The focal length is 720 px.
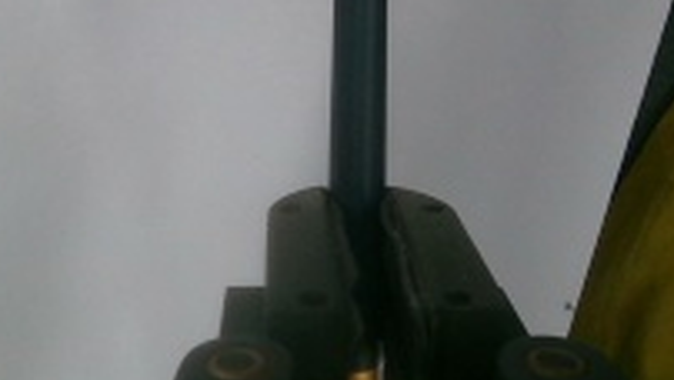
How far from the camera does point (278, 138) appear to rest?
0.600ft

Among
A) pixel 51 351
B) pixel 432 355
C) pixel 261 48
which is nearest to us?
pixel 432 355

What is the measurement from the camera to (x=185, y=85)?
0.18m

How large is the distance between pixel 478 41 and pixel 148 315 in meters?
0.11

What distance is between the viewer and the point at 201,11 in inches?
7.20

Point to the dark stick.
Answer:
[358,5]

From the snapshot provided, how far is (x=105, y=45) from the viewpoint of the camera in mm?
175

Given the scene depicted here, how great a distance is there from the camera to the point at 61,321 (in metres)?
0.16

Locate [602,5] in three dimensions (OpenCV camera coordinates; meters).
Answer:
(0.076, -0.053, 0.214)

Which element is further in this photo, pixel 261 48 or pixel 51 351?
pixel 261 48

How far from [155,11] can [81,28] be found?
1.9 cm

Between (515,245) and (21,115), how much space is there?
0.423ft

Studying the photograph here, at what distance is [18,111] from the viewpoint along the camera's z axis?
167 millimetres

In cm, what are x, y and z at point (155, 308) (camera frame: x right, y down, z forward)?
(-4.3, 2.8, 16.8)

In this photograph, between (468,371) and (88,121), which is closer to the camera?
(468,371)

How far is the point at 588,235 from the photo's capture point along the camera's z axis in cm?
20.0

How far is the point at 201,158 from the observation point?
17.7 centimetres
